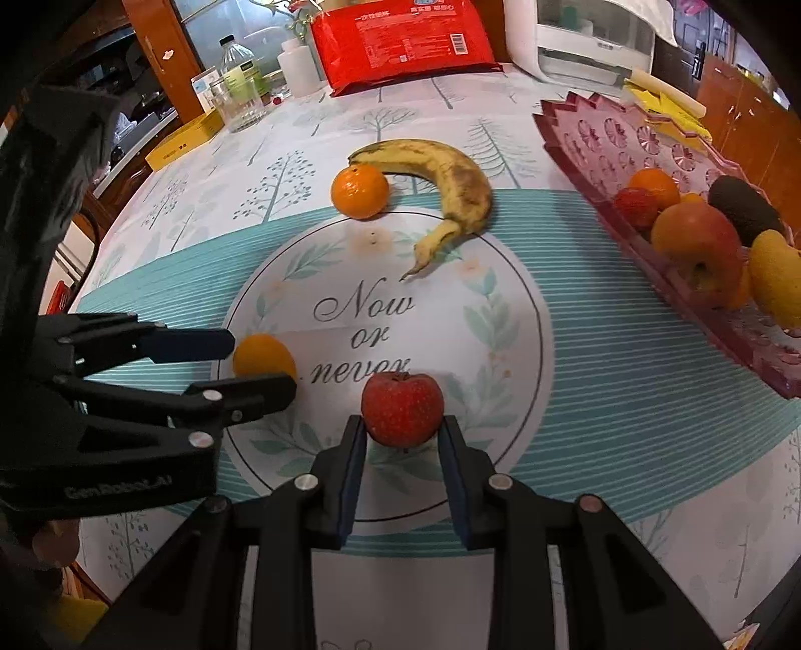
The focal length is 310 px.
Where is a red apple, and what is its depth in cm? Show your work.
Location: (404, 409)
Edges: (360, 407), (443, 413)
Apparent size = √((443 − 360)² + (413 − 407)²) = 83 px
True size ≈ 3.1 cm
Distance from the camera = focal length × true size / apparent size = 310 × 3.1 / 83 = 11.6 cm
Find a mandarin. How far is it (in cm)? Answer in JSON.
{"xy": [361, 192], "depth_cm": 18.3}
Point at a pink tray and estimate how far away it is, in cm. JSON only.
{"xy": [601, 149], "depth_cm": 16.8}
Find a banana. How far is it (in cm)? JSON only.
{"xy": [439, 174], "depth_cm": 18.2}
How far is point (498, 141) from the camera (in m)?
0.237
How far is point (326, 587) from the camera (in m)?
0.110
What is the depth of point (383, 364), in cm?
15.6
